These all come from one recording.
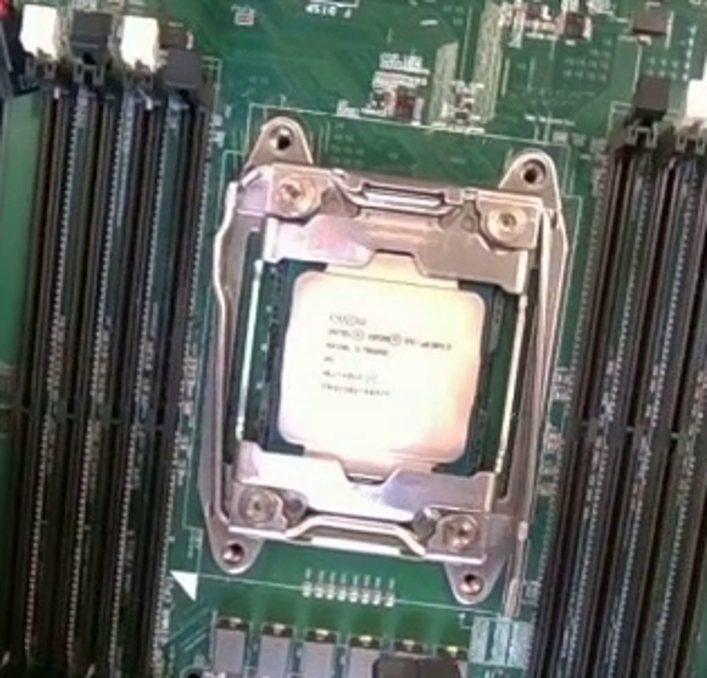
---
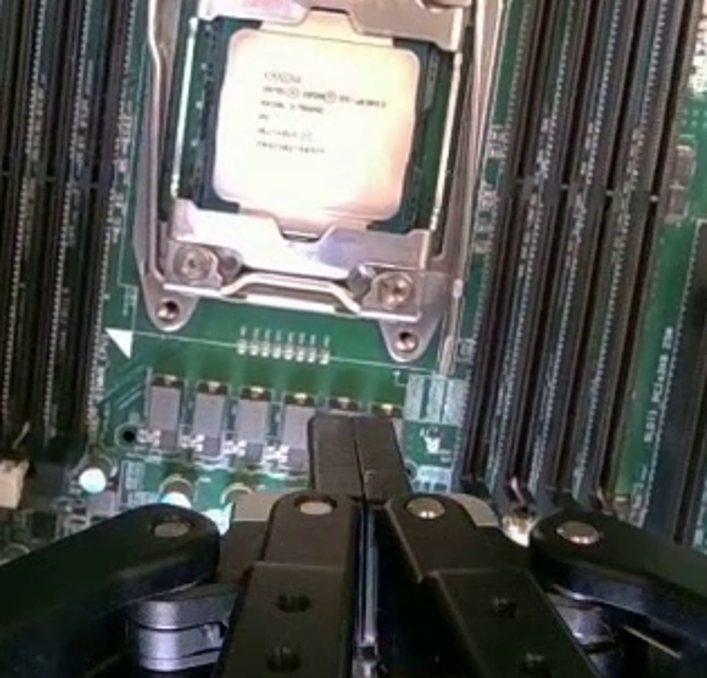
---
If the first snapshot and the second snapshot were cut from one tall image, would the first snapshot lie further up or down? up
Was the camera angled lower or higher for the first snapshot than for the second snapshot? higher
